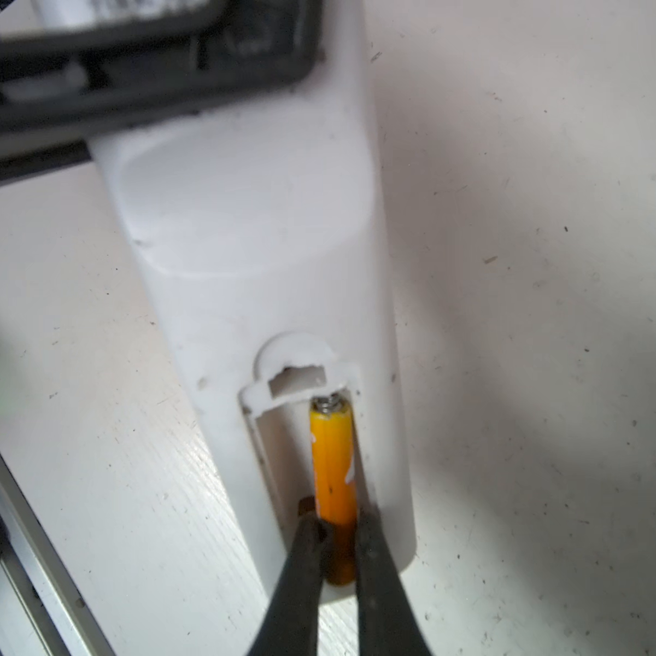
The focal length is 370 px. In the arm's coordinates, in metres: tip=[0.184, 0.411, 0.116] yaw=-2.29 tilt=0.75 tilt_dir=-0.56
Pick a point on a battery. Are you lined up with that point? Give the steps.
Battery: at (331, 411)
Going straight down, the gripper lands at: (335, 533)
Error right in the image: about 0.003 m
Error up in the image: about 0.027 m
Image right, in the arm's axes = (cos(yaw), sin(yaw)) = (cos(-2.29), sin(-2.29)) = (-0.659, -0.752)
Image up, in the arm's axes = (-sin(yaw), cos(yaw)) = (0.752, -0.659)
Move = error right * image right + error up * image up = 0.003 * (-0.659, -0.752) + 0.027 * (0.752, -0.659) = (0.018, -0.020) m
Target = tip + move = (0.184, 0.411) + (0.018, -0.020) = (0.202, 0.391) m
Length of the move = sqrt(0.018^2 + (-0.020)^2) = 0.027 m
Lined up (within 0.02 m)? 0.027 >= 0.02, so no
